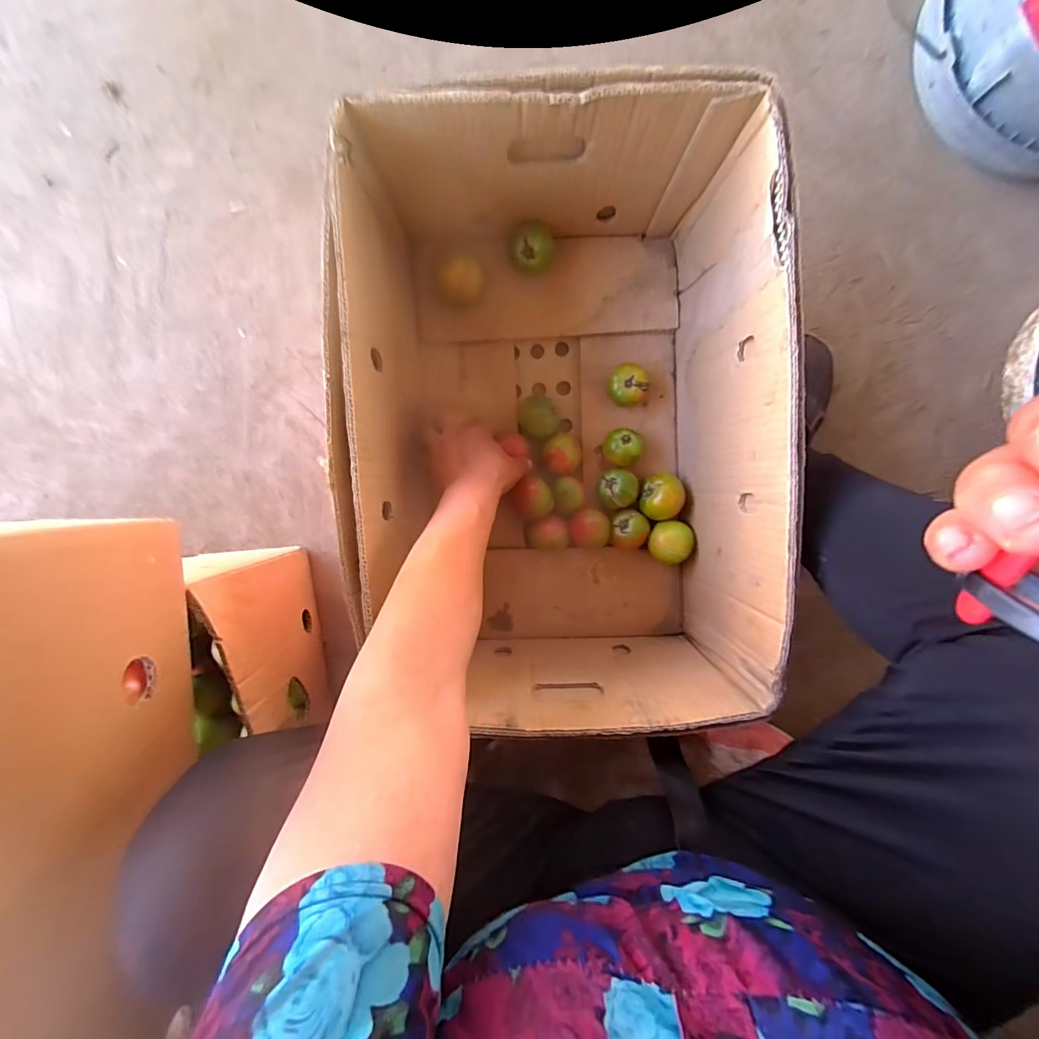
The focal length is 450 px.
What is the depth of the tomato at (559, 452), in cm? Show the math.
Edge pixels: (562, 432), (561, 476)
Physical size ≈ 5.5 cm
Size in pixels = √((562 − 561)² + (476 − 432)²) = 44 px
Depth = focal length × physical size / size in pixels = 450 × 5.5 / 44 = 56.2 cm
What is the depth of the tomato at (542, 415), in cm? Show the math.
Edge pixels: (539, 395), (539, 440)
Physical size ≈ 5.7 cm
Size in pixels = 440 − 395 = 45 px
Depth = focal length × physical size / size in pixels = 450 × 5.7 / 45 = 57.0 cm
